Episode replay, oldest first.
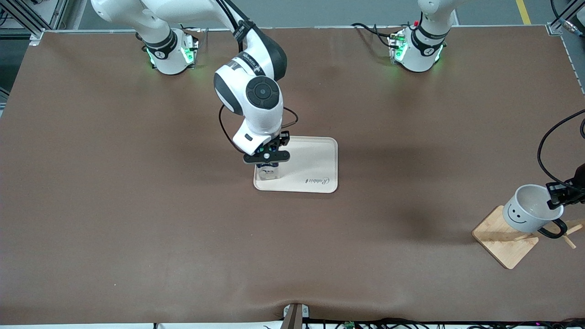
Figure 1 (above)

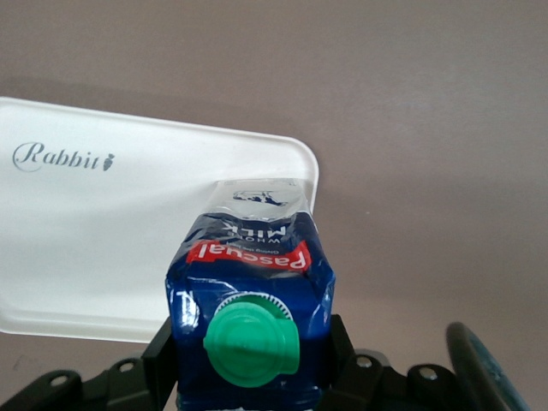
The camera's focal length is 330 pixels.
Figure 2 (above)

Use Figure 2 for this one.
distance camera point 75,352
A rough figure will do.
13 inches or so.
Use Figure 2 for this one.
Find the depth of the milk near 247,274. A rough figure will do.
About 5 inches.
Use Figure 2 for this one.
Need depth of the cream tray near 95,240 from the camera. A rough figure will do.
The camera is 12 inches from the cream tray near 95,240.
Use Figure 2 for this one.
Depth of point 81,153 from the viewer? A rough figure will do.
The camera is 12 inches from point 81,153.
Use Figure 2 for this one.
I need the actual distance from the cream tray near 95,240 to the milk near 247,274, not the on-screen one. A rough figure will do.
Approximately 10 inches.
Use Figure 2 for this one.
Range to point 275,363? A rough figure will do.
I'd estimate 5 inches.
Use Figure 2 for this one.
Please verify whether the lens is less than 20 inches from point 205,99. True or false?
True
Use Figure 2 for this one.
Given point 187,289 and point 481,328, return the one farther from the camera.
That would be point 481,328.
